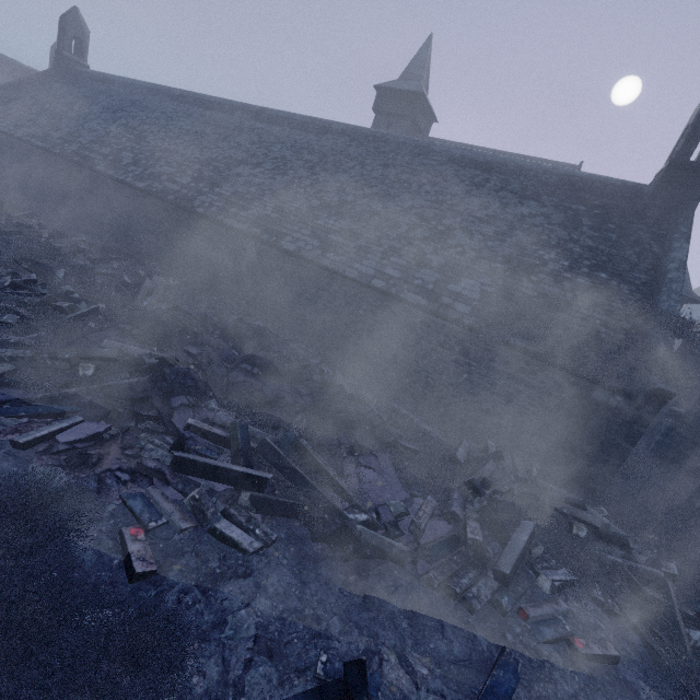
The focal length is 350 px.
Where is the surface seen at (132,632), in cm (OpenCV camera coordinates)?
(-184, 239, 296)

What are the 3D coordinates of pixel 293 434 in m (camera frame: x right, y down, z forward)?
(-0.97, 1.46, 6.01)

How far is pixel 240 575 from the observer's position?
4008mm

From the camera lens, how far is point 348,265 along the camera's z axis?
11492mm

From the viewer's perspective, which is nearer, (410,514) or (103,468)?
(103,468)

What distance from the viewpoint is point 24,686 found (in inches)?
96.3

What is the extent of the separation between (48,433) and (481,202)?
13.7 meters

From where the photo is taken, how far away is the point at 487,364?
9.66 m

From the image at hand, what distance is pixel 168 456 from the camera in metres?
5.18

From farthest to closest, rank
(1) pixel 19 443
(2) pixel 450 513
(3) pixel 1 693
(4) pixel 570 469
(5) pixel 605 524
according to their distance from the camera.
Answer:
(4) pixel 570 469 → (5) pixel 605 524 → (2) pixel 450 513 → (1) pixel 19 443 → (3) pixel 1 693

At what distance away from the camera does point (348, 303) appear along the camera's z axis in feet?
37.8

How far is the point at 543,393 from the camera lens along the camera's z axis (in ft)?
29.8

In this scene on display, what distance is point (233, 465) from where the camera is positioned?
16.7 feet

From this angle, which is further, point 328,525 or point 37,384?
point 37,384

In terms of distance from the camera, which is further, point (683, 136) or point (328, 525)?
point (683, 136)

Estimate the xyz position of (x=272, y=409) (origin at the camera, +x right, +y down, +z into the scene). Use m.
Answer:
(-1.53, 1.18, 6.93)

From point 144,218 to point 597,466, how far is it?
19.3m

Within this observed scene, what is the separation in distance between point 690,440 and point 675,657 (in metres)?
11.0

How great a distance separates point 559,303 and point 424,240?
4.68 metres

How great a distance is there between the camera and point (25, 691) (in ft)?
8.19

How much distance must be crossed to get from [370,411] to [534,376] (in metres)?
4.70

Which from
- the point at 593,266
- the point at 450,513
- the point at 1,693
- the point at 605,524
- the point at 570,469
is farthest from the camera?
the point at 593,266

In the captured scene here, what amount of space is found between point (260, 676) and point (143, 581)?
1.53m
